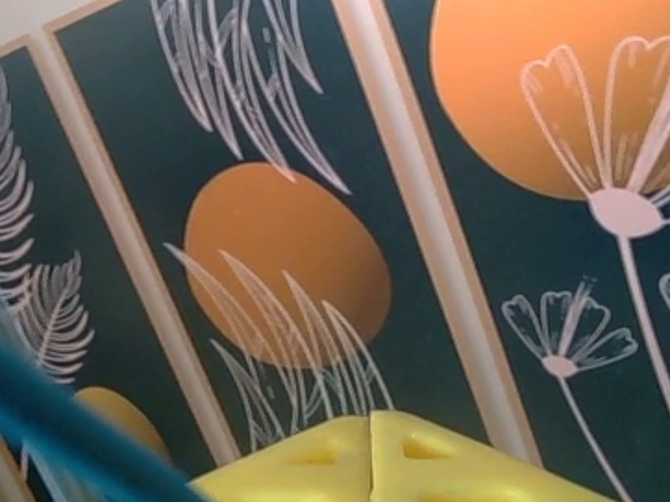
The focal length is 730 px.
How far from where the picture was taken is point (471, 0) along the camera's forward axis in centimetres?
56.1

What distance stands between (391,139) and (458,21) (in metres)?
0.12

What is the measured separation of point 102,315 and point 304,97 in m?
0.40

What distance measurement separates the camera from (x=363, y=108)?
2.090ft

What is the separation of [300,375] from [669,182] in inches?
16.59

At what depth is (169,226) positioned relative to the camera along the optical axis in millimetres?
784

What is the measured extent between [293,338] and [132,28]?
35.2cm

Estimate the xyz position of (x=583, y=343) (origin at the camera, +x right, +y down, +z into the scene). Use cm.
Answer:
(22.0, 8.1, 64.7)

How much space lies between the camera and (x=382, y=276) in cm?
70.3

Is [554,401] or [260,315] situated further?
[260,315]

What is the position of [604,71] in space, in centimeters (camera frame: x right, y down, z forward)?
(20.7, -13.8, 54.4)

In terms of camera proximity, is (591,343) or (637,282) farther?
(591,343)

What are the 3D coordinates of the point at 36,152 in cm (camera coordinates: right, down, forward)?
(-33.4, -11.0, 81.8)

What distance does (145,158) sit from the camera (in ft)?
2.49

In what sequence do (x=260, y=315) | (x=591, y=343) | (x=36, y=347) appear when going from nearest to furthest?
(x=591, y=343)
(x=260, y=315)
(x=36, y=347)

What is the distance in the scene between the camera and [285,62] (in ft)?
2.13

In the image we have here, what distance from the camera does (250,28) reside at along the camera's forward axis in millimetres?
649

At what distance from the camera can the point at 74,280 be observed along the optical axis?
0.88m

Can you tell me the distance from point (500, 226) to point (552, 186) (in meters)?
0.06

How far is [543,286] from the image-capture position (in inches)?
25.20

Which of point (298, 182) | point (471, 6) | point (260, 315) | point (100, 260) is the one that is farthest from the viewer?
point (100, 260)

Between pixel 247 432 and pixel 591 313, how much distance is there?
42.5cm

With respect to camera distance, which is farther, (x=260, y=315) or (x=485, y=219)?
(x=260, y=315)
